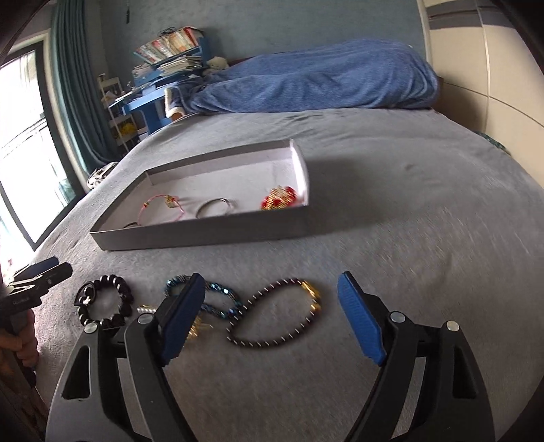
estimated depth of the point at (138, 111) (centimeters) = 164.7
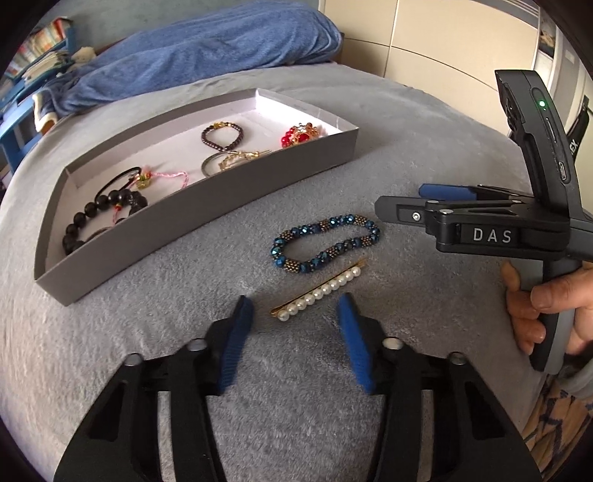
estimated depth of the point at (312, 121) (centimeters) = 23.2
